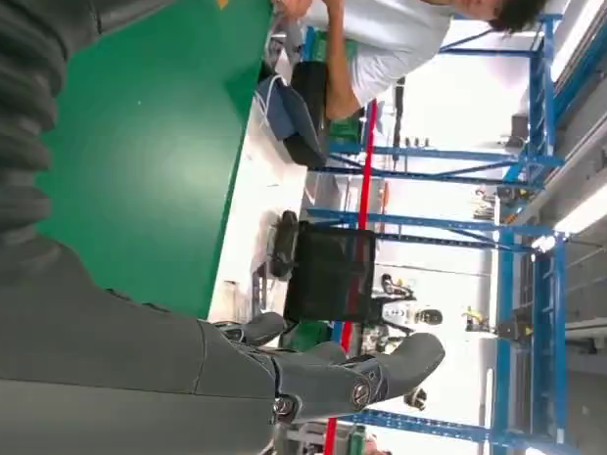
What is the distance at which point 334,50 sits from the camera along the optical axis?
3.686 ft

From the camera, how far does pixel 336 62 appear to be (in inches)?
45.14

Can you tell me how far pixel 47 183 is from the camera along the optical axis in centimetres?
43.6

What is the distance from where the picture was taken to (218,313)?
87.3 cm

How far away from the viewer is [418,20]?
1061 mm

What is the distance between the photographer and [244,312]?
3.353 feet
